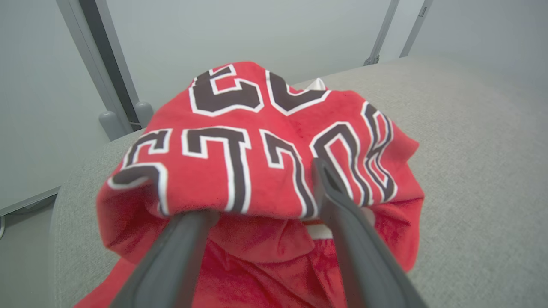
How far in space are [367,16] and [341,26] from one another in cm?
14.9

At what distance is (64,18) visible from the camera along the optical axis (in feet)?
1.148

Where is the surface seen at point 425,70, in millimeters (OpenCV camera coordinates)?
(373, -199, 496)

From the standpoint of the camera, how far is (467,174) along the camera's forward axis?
0.240 meters

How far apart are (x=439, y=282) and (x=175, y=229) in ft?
0.658

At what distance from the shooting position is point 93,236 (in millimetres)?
183

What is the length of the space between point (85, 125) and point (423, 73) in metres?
0.799

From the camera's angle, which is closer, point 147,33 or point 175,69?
point 147,33

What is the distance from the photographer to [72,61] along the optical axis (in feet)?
1.293

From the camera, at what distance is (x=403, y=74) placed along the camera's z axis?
1.516 ft

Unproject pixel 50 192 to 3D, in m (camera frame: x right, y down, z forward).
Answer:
(-0.566, 0.103, 0.505)

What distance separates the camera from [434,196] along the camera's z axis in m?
0.214

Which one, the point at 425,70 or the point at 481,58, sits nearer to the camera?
the point at 425,70

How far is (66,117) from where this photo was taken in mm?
440

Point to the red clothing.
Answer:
(257,141)

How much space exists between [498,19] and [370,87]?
0.650m

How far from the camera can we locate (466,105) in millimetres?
366

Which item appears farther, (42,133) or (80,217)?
(42,133)

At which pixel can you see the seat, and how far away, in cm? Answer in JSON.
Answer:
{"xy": [471, 149], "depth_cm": 27.4}
